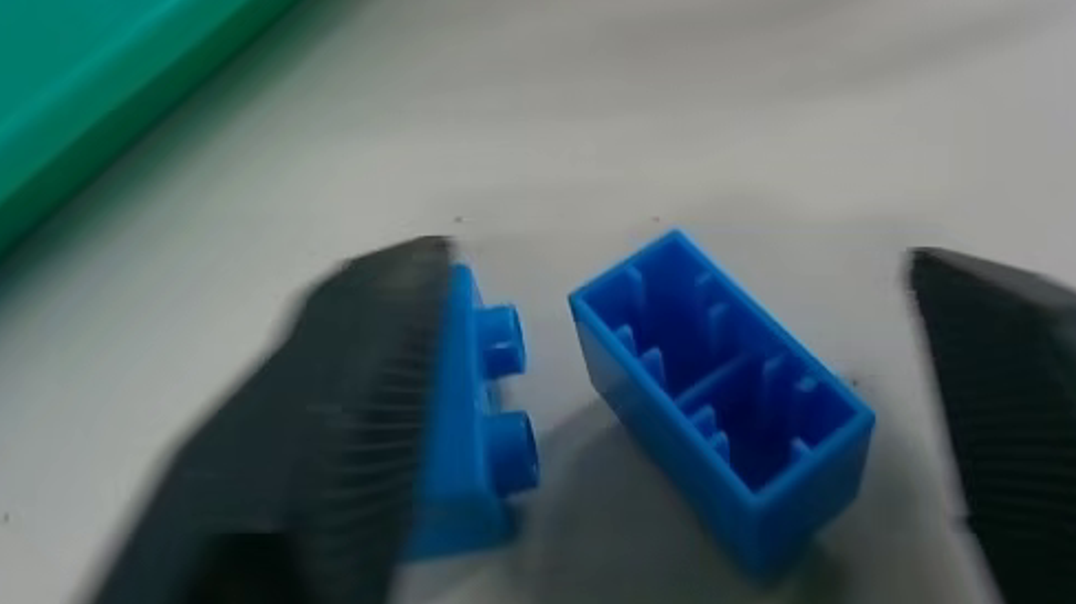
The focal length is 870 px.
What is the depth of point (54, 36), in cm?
13.6
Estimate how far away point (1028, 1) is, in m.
0.159
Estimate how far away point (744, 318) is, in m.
0.097
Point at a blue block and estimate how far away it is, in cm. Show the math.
Pixel: (759, 435)
Endpoints: (597, 278), (834, 515)
Apparent size = √((834 - 597)² + (515 - 278)²) = 335 px
Physical size ≈ 3.7 cm
Depth = focal length × physical size / apparent size = 870 × 3.7 / 335 = 9.6 cm
